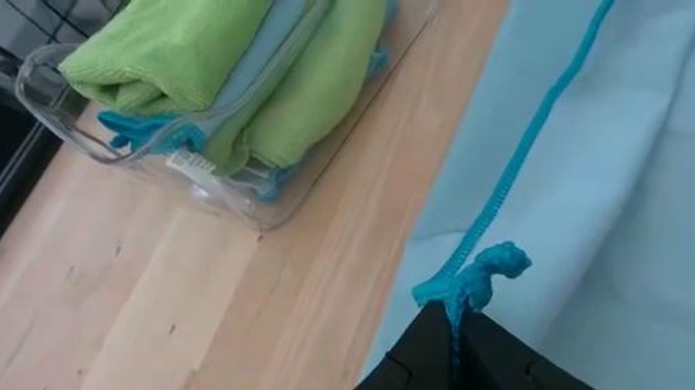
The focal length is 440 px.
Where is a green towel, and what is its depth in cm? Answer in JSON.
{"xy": [153, 66], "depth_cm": 21.1}
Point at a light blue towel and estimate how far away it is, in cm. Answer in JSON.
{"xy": [659, 209], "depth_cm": 20.7}
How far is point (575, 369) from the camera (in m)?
0.194
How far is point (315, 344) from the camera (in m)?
0.246
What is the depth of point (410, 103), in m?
0.287
